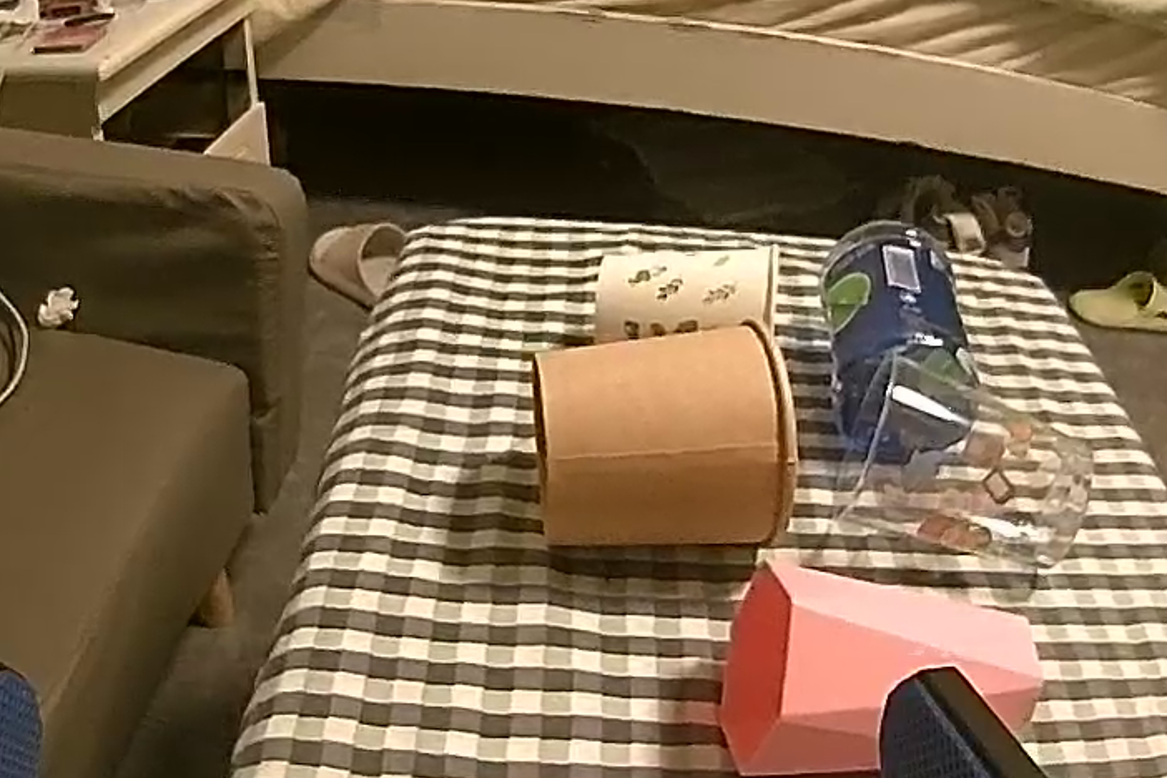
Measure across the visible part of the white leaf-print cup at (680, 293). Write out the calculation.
Real span ≈ 7.9 cm
Opposite edges: (596, 296), (774, 291)
Apparent span = √((774 - 596)² + (296 - 291)²) = 178 px
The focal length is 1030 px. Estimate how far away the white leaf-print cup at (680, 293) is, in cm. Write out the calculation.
Depth = focal length × real span / apparent span = 1030 × 7.9 / 178 = 45.7 cm
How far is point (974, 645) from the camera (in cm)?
28.6
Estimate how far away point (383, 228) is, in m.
1.553
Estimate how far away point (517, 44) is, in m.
1.419
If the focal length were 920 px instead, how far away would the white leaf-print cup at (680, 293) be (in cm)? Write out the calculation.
Depth = focal length × real span / apparent span = 920 × 7.9 / 178 = 40.8 cm
